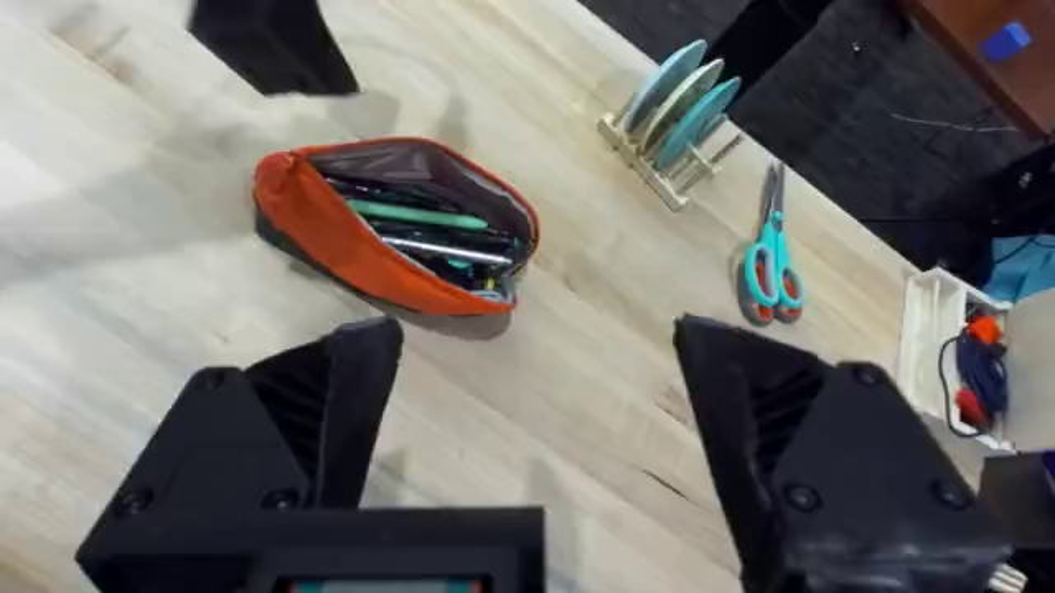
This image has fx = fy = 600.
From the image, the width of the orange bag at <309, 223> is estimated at 127 millimetres.
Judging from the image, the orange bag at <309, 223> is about 217 millimetres long.
